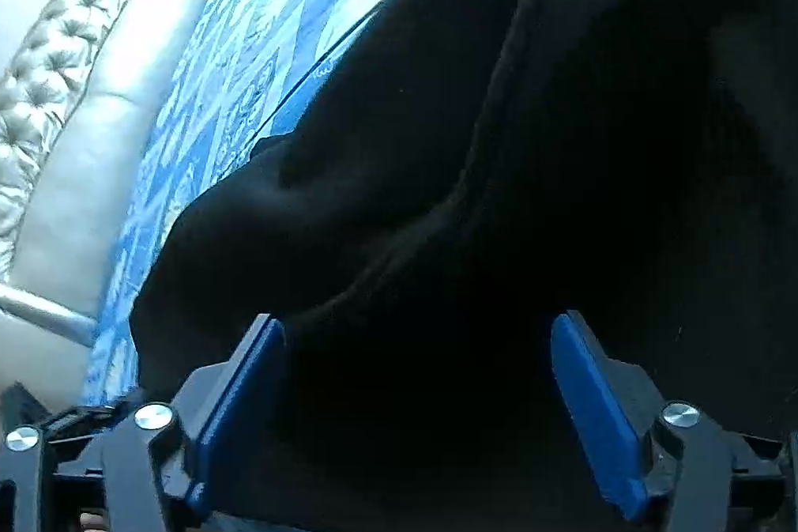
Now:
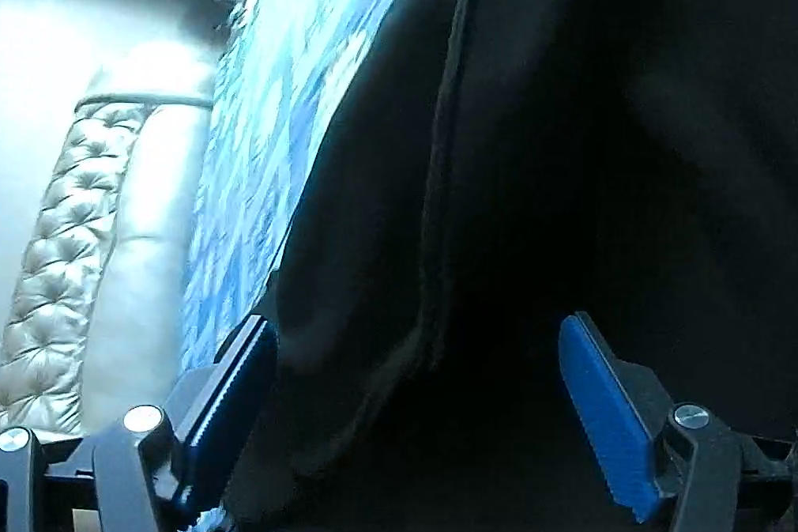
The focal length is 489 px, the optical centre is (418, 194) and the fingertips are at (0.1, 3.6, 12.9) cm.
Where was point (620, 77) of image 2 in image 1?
[699, 27]
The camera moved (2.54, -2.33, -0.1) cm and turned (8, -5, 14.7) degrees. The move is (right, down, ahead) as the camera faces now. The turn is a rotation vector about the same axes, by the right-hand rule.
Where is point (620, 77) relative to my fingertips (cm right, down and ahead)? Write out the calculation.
In image 1: (699, 27)
Lens distortion: too large to triangulate
Depth by eye: about 13.5 cm
Right of the camera: about 6.1 cm
Down from the camera: about -3.5 cm
From the fingertips = (right, down, depth) - fingertips = (6.1, -3.5, 13.5) - (0.1, 3.6, 12.9) = (6.0, -7.1, 0.6) cm
Is that point where the fingertips would close? no
